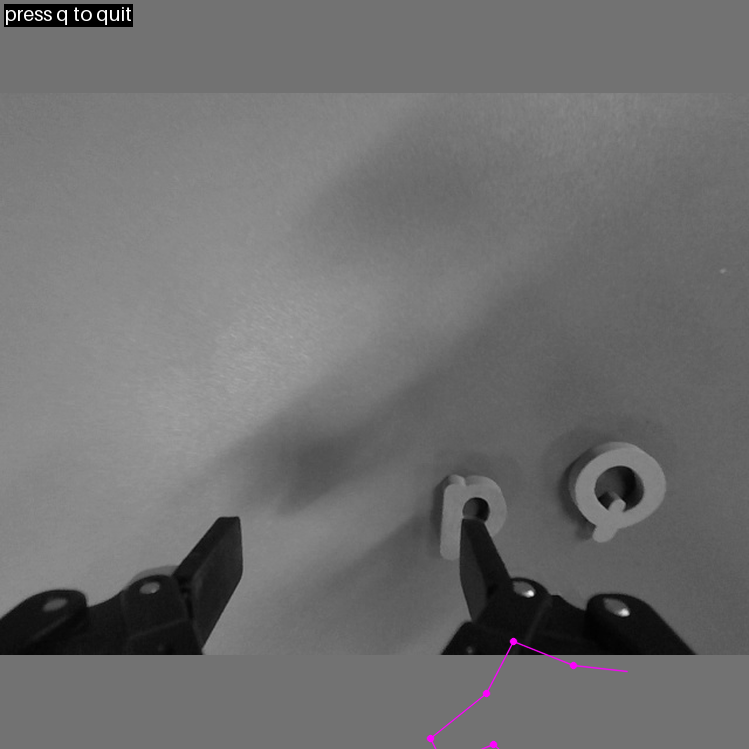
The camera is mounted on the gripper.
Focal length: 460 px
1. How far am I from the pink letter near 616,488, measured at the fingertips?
From the fingertips, the distance to the pink letter near 616,488 comes to 106 mm.
